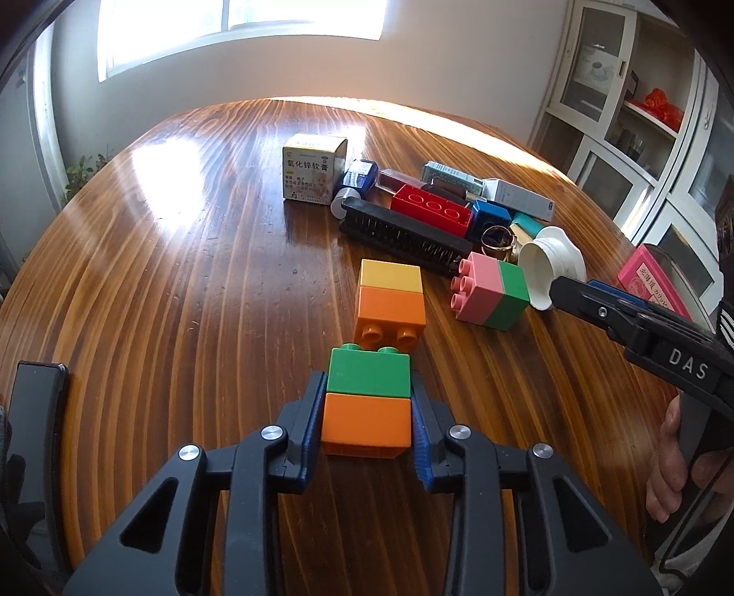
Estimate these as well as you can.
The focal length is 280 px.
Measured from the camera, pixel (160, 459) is 0.092 m away.
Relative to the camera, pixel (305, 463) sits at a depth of 0.069 m.
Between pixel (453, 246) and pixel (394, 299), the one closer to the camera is pixel (394, 299).
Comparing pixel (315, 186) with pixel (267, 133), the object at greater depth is pixel (267, 133).
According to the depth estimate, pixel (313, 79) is 0.894 m from the camera.
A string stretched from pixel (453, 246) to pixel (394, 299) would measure 0.069 m.
